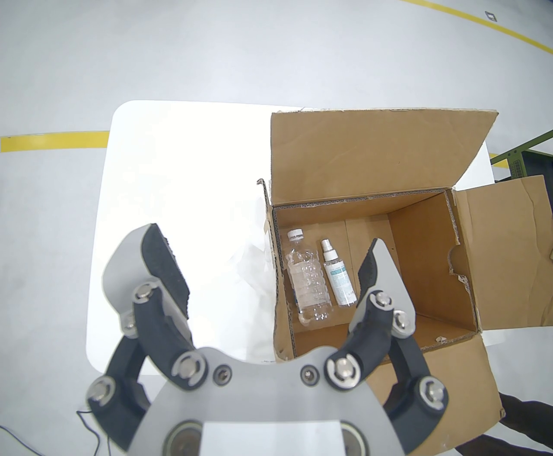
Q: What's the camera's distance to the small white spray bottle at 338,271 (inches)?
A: 16.3 inches
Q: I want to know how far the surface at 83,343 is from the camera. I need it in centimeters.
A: 89.7 centimeters
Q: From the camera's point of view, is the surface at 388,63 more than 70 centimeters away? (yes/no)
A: yes
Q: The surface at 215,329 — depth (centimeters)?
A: 40.9 centimeters
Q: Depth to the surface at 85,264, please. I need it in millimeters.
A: 960 millimeters
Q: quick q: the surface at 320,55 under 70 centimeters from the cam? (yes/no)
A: no
